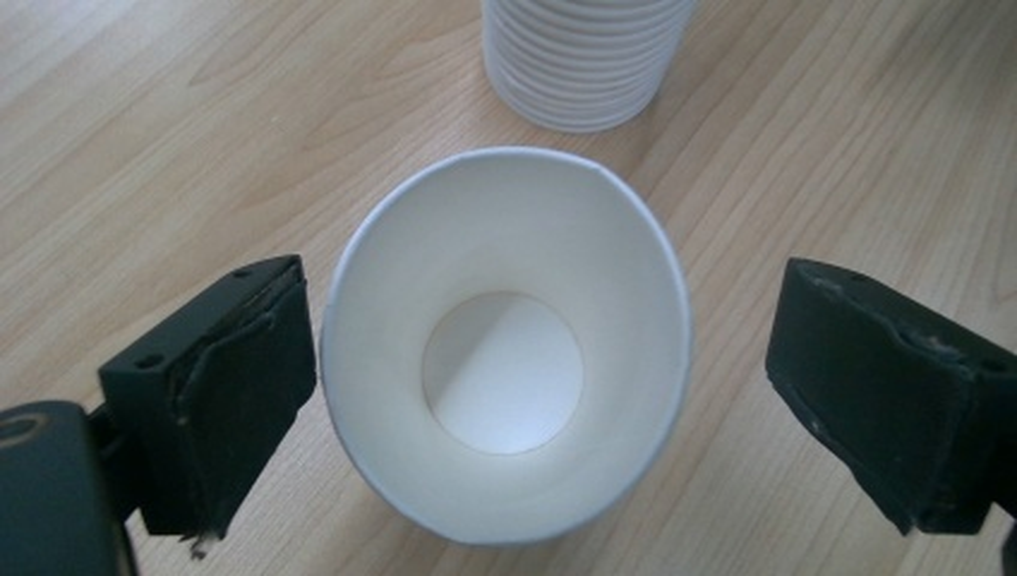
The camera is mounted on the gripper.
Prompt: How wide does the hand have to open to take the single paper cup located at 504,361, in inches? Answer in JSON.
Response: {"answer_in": 2.6}

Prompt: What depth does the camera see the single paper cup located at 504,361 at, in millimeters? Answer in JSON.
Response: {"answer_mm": 175}

